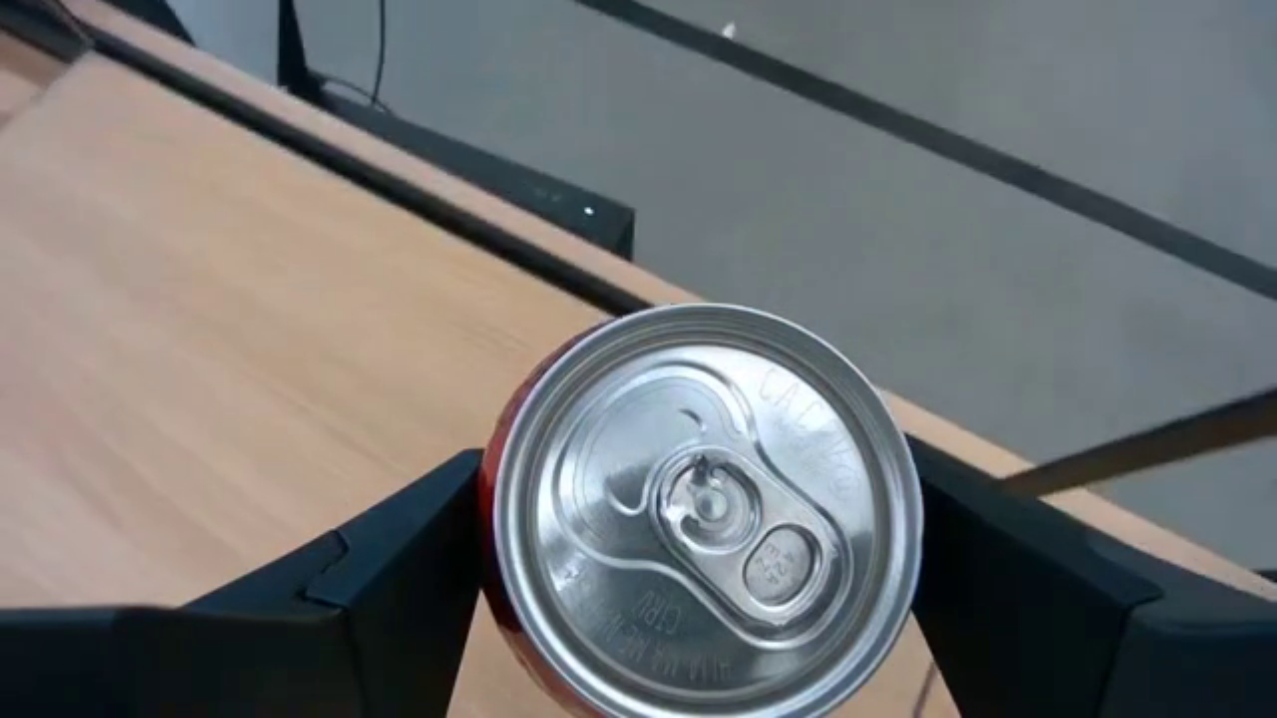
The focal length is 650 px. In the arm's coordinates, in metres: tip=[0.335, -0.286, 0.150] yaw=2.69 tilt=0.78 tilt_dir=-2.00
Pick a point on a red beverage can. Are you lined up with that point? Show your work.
Red beverage can: pixel (697, 497)
Spot straight below the gripper: (695, 472)
Gap right in the image ≈ -0.002 m
Gap up in the image ≈ -0.010 m
Image right, in the arm's axes = (cos(yaw), sin(yaw)) = (cos(2.69), sin(2.69)) = (-0.900, 0.436)
Image up, in the arm's axes = (-sin(yaw), cos(yaw)) = (-0.436, -0.900)
Move = gap right × image right + gap up × image up = -0.002 × (-0.900, 0.436) + (-0.010) × (-0.436, -0.900) = (0.006, 0.008) m
New position = tip + move = (0.335, -0.286) + (0.006, 0.008) = (0.341, -0.278) m
Length of the move = √(0.006² + 0.008²) = 0.010 m
Lined up (within 0.02 m)? 0.010 < 0.02, so yes
